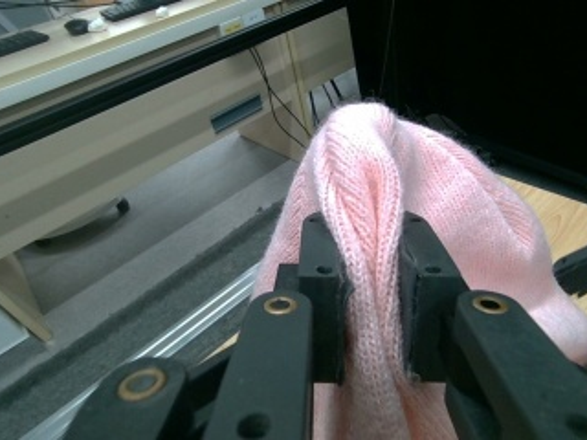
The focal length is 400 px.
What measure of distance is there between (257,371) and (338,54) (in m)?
1.689

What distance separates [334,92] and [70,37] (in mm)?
1288

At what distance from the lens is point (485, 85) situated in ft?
4.207

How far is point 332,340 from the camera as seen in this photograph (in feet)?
0.265

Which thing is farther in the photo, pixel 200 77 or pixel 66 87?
pixel 200 77

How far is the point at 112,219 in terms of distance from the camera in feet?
5.667

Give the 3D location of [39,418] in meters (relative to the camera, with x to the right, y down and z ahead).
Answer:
(-0.668, 0.526, 1.089)

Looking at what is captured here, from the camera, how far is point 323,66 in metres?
1.566

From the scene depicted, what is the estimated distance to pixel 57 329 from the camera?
1.316 meters

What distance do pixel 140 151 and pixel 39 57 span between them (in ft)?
1.107

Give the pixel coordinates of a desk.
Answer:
[74,87]

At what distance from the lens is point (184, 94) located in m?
1.260

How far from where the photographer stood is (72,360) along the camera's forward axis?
3.973ft

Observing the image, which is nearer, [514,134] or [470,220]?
[470,220]

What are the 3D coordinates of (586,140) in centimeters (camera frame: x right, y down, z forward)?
(88.2, -24.1, 113.0)

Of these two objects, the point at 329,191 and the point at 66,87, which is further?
the point at 66,87

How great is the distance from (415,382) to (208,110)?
1350mm

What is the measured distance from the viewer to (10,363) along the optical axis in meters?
1.222
